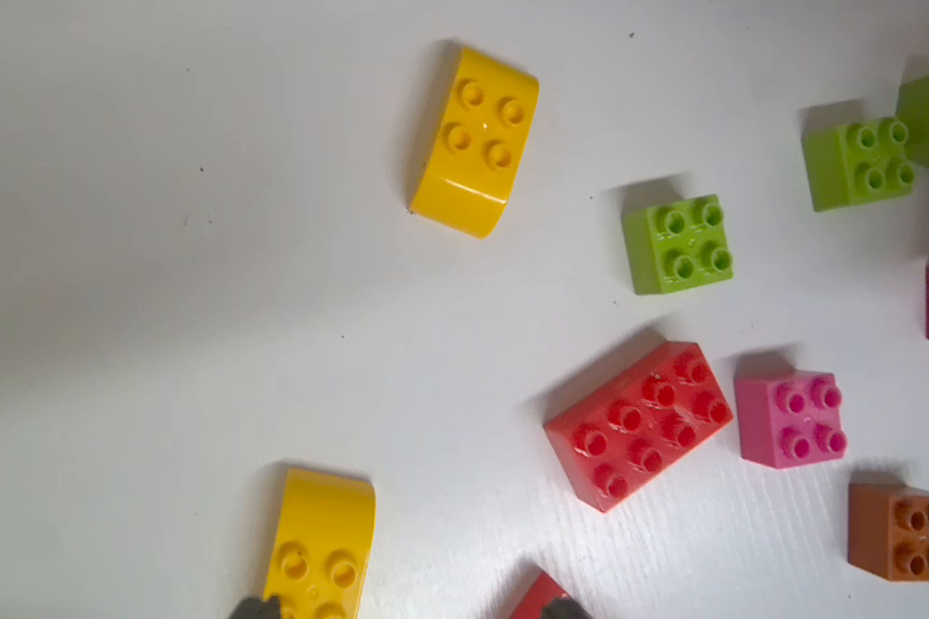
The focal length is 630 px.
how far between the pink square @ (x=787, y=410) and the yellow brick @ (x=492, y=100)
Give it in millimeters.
About 158 mm apart.

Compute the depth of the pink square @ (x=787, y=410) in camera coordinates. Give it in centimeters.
The pink square @ (x=787, y=410) sits about 24.2 cm away.

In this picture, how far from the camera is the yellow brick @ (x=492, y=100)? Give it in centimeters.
It's about 22.8 cm away.

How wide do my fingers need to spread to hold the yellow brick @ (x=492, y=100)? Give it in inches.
I'd estimate 1.2 in.

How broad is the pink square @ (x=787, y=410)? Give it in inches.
It measures about 1.5 in.

